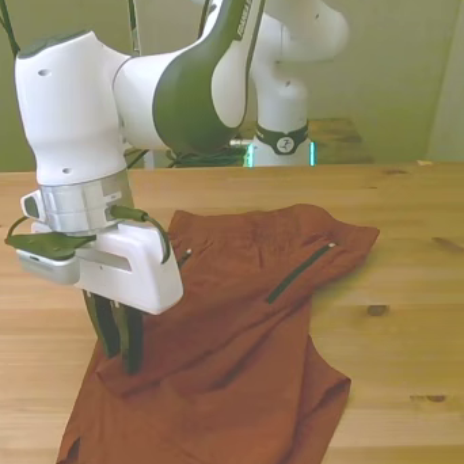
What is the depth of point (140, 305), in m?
0.497
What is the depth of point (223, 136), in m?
0.502
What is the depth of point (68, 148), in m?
0.476
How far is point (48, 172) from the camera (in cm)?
49.0
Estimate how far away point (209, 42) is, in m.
0.500
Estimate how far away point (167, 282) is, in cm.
48.7
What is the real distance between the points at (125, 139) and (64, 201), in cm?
9.7
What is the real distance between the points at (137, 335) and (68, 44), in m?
0.297
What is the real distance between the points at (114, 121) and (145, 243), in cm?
11.8
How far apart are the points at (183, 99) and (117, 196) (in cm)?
11.0
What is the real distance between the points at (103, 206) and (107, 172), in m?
0.032
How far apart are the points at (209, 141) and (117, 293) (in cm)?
17.0
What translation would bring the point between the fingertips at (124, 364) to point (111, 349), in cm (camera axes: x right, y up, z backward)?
-1.4, 1.5, -0.4
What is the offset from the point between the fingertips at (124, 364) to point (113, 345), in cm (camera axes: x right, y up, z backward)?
-1.3, 2.0, -0.5
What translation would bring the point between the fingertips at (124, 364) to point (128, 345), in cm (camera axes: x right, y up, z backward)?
1.0, 3.0, 3.6
